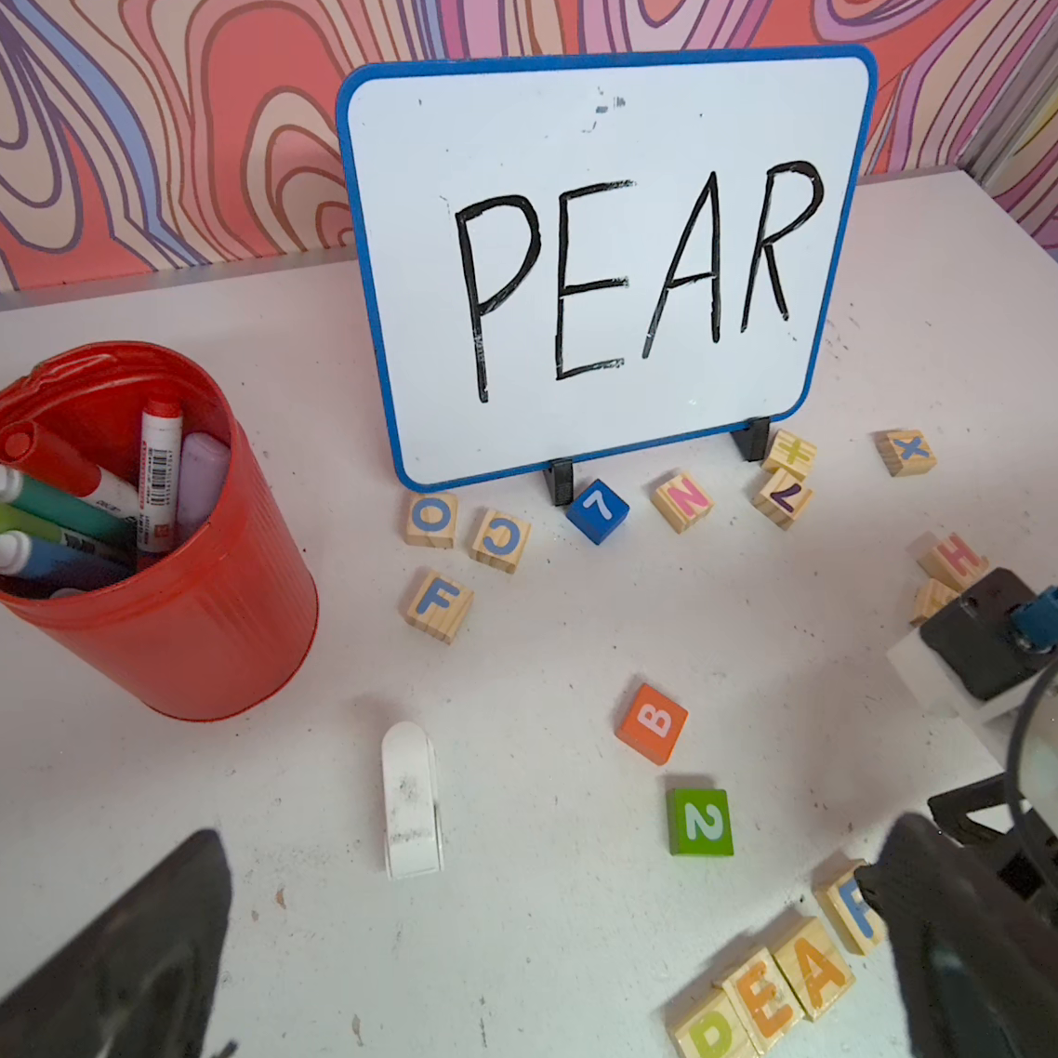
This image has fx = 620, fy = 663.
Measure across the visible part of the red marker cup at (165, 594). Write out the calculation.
Real size ≈ 17.4 cm
Edges: (21, 378), (244, 712)
Size in the image = √((244 − 21)² + (712 − 378)²) = 402 px
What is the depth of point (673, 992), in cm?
29.9
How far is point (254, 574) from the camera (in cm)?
26.2
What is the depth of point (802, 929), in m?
0.31
